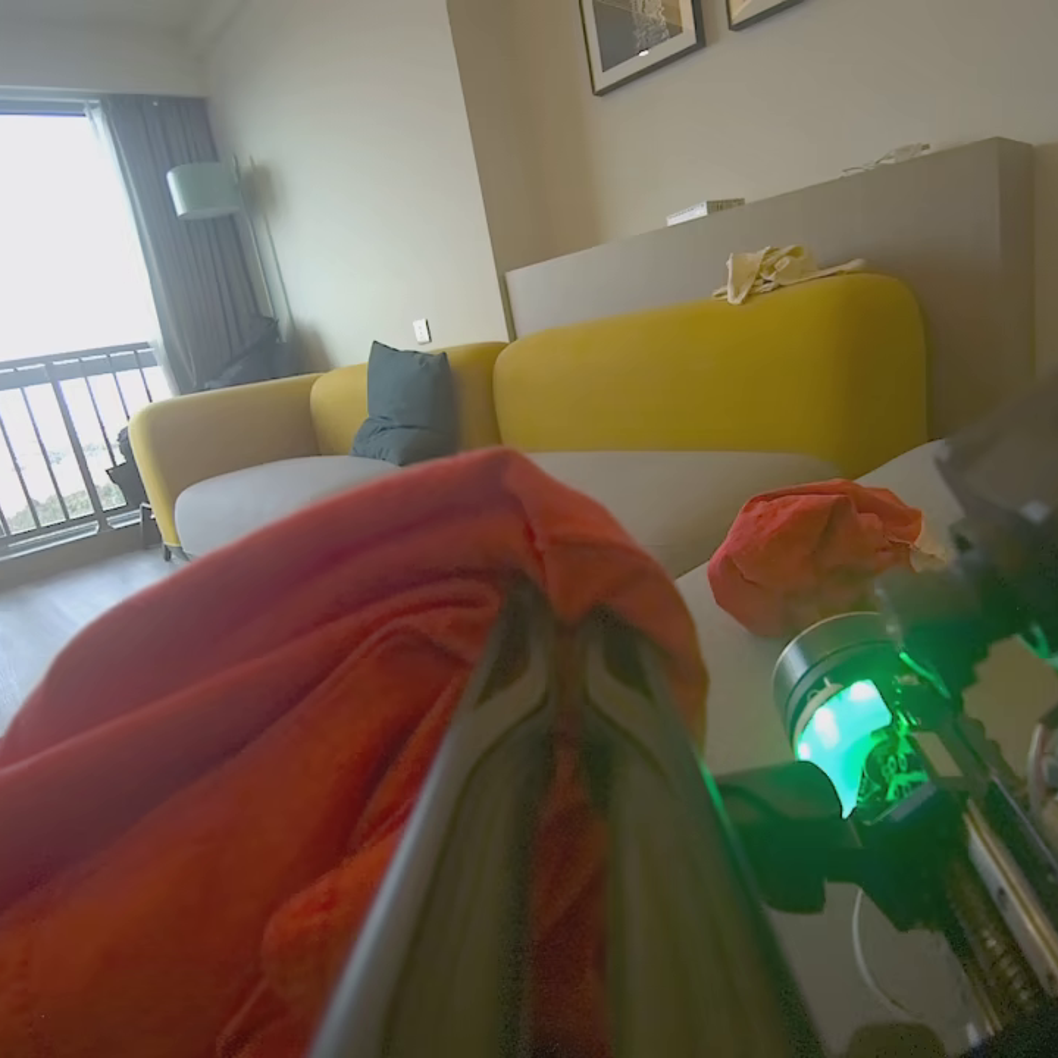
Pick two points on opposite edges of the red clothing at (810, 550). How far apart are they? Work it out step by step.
Actual span ≈ 18.7 cm
Edges: (713, 589), (915, 510)
Span in the image = sqrt((915 - 713)^2 + (589 - 510)^2) = 217 px
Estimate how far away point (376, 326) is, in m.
2.95
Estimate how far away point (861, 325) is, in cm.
132.1
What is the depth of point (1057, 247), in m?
1.52
